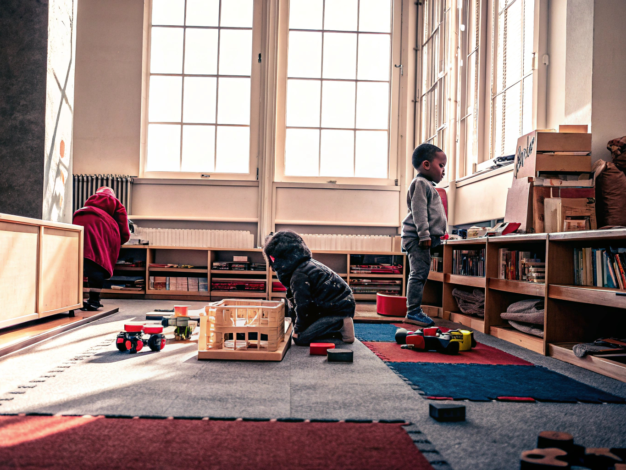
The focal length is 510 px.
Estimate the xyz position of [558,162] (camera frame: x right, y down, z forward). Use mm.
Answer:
(1486, -440, 3127)

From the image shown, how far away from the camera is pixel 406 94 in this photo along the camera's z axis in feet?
21.1

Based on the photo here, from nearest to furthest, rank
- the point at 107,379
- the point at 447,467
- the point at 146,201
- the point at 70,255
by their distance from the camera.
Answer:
the point at 447,467 → the point at 107,379 → the point at 70,255 → the point at 146,201

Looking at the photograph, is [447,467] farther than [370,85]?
No

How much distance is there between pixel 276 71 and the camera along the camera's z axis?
20.6ft

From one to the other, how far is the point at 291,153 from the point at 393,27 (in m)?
2.04

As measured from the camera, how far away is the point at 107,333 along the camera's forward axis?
3179 millimetres

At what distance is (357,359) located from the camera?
2.53 metres

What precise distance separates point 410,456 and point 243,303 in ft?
6.36

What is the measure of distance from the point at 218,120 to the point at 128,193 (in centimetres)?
141

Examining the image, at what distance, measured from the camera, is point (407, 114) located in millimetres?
6407

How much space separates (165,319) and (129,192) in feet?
10.5

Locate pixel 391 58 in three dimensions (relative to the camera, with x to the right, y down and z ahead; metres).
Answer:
(0.99, -2.22, 6.46)

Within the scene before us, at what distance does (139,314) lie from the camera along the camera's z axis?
422cm

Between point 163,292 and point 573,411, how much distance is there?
465cm

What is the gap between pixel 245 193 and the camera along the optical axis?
6.22 metres

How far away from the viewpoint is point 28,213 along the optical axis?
12.1ft

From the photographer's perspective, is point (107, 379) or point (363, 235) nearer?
point (107, 379)

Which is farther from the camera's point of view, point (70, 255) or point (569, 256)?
point (70, 255)

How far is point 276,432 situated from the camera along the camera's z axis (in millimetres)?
1403

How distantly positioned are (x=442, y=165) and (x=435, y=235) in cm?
52

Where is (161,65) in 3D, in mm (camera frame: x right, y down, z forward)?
(-1886, -2111, 6374)

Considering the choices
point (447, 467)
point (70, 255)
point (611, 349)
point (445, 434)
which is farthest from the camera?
point (70, 255)
